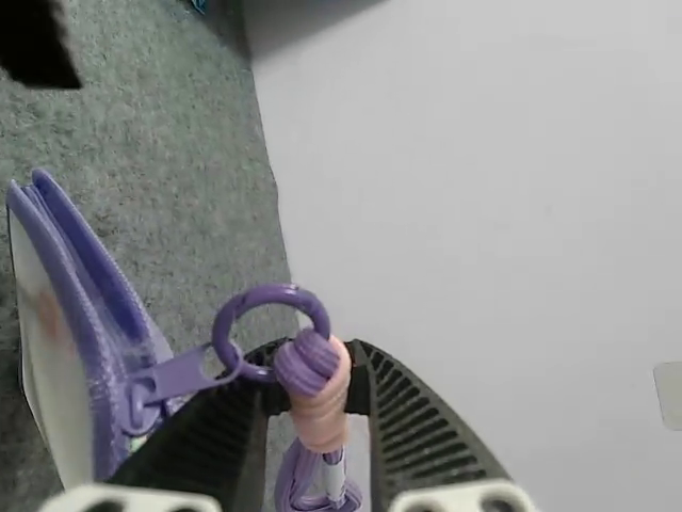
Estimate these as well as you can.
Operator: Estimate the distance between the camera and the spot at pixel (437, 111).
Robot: 459 millimeters
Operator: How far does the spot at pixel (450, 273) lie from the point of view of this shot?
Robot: 459 millimeters
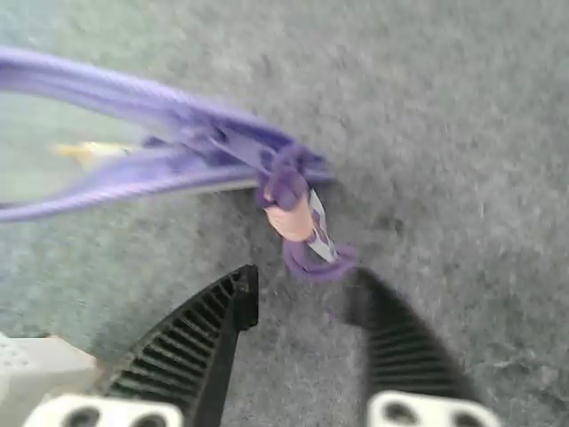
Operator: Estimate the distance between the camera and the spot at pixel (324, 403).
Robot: 252 millimeters
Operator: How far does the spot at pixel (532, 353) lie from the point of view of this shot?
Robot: 234 millimeters
